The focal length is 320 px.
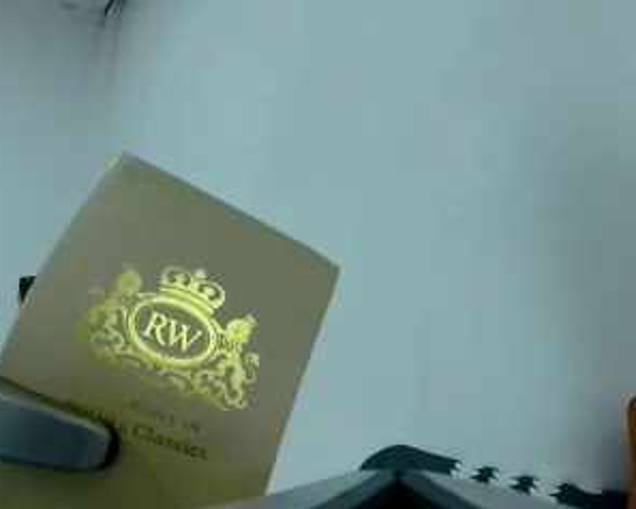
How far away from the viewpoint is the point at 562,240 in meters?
0.361

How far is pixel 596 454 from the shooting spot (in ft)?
0.975

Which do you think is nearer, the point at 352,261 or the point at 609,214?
the point at 609,214

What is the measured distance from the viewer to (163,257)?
19.4 cm

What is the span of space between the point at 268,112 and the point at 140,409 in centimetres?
75.1

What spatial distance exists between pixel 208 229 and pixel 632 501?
0.465 meters

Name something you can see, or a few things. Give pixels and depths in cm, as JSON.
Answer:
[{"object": "book", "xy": [155, 349], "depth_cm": 18.0}]

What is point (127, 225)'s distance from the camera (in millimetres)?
190

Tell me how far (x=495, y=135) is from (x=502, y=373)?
0.364 meters

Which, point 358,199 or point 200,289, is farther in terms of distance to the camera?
point 358,199

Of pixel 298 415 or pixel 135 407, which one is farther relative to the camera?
pixel 298 415

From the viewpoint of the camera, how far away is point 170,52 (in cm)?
123.0

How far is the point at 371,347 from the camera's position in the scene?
58.4 cm

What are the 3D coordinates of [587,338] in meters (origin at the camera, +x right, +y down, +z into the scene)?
(0.361, 0.105, 0.329)

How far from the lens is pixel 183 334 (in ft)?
0.615

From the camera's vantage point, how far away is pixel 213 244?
0.677 ft

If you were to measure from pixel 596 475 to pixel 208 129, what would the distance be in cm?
122.2

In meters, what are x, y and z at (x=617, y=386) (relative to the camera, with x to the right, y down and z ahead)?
(0.399, 0.169, 0.292)
